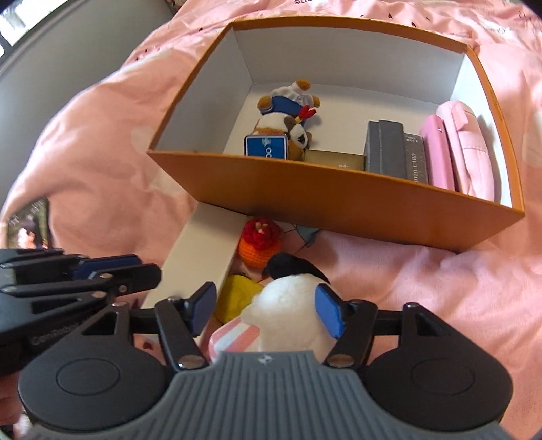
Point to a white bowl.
This image doesn't seem to have a white bowl in it.
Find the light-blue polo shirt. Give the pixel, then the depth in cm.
I can't see the light-blue polo shirt here.
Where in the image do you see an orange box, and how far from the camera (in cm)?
(331, 199), 18.8 cm
